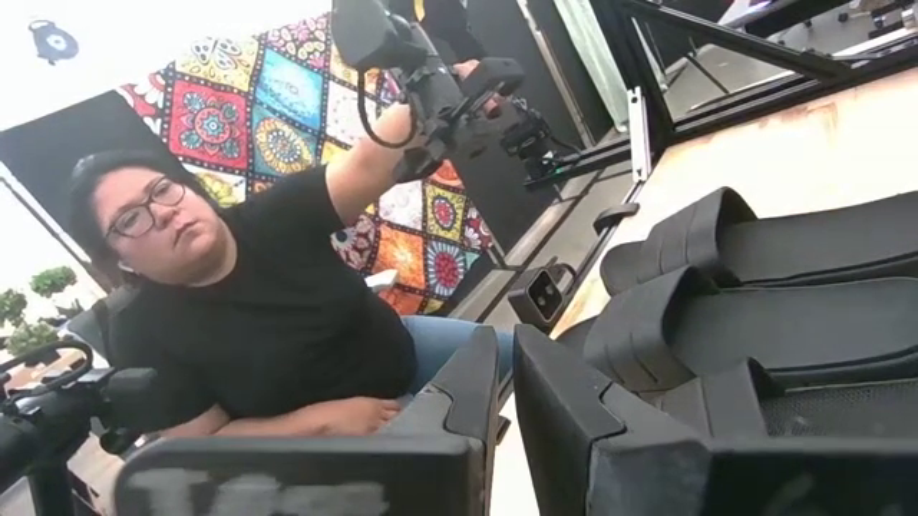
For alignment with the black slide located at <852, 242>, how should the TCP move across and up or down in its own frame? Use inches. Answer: right 9.8 in and down 1.6 in
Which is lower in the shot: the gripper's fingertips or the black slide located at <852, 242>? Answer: the gripper's fingertips
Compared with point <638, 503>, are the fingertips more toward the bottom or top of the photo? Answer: top
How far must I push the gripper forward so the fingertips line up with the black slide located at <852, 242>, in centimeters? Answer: about 19.7 cm
